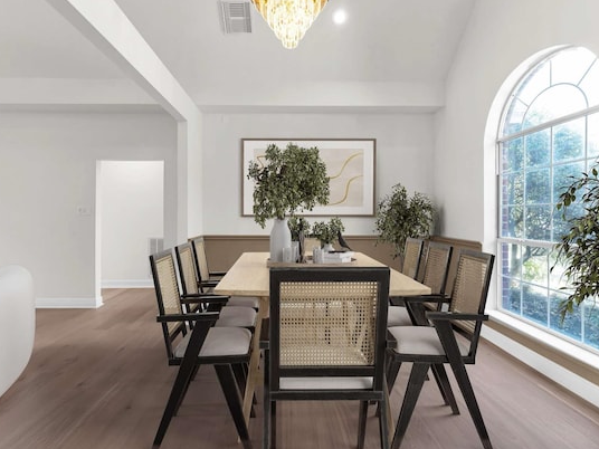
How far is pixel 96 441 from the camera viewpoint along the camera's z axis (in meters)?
2.25

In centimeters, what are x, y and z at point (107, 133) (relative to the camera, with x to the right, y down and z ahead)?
(-246, -117, 564)

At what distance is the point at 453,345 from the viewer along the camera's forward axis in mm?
2202

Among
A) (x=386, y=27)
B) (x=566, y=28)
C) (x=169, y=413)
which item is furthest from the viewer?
(x=386, y=27)

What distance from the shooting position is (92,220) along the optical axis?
5.59 m

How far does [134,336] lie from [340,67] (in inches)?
143

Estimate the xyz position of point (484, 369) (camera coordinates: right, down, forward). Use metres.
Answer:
(1.42, 1.11, 3.46)

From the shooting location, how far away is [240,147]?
5.62m

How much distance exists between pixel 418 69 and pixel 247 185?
2.44 meters

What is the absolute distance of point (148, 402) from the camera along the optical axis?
274cm

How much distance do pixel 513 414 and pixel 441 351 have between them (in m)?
0.82

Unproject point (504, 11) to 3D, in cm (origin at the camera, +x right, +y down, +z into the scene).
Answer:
(176, -183, 389)

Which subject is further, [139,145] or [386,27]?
[139,145]

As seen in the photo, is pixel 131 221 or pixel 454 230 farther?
pixel 131 221

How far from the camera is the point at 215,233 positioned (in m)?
5.66

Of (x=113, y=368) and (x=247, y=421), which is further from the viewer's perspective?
(x=113, y=368)

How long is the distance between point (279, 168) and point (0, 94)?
399 centimetres

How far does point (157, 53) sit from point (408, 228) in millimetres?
3435

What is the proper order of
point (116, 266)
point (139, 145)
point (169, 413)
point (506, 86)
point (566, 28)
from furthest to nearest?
point (116, 266) → point (139, 145) → point (506, 86) → point (566, 28) → point (169, 413)

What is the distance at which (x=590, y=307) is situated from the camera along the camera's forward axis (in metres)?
3.07

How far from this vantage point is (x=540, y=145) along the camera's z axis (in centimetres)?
365

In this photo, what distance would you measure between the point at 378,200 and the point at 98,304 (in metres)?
3.81

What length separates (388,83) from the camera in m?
5.27
